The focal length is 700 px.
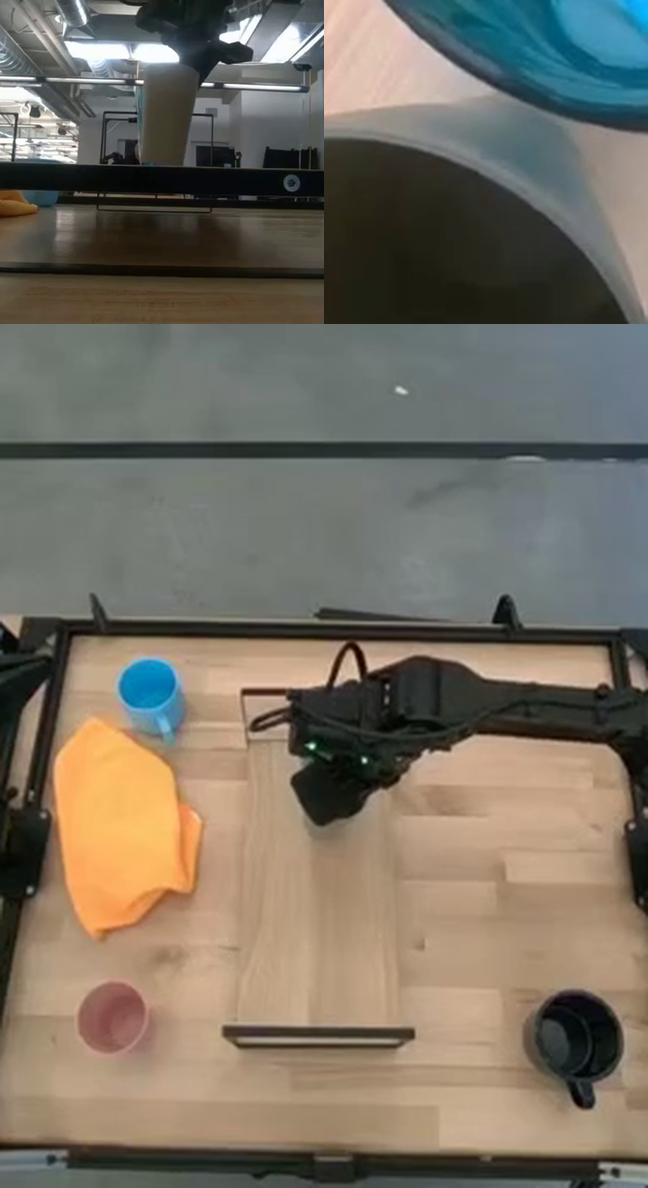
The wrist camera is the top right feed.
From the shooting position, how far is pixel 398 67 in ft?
0.831

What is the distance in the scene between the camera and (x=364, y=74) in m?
0.255

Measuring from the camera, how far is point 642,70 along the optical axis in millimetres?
230

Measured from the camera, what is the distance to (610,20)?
23.4cm
